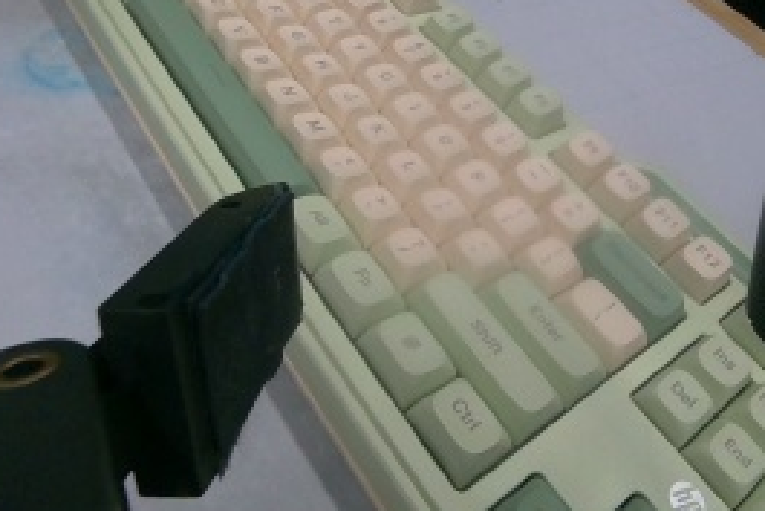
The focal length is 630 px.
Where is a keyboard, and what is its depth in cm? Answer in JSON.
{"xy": [564, 405], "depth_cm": 16.9}
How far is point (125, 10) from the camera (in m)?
0.23
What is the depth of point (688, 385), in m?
0.18
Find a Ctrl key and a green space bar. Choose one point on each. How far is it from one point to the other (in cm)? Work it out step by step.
Ctrl key: pixel (460, 431), depth ~ 15.1 cm
Green space bar: pixel (258, 151), depth ~ 19.4 cm
Difference across the image ~ 9.5 cm
Depth difference = 19.4 - 15.1 = 4.3 cm
Total distance = sqrt(difference across the image**2 + depth difference**2) = sqrt(9.5**2 + 4.3**2) = 10.4 cm
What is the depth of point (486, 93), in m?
0.25
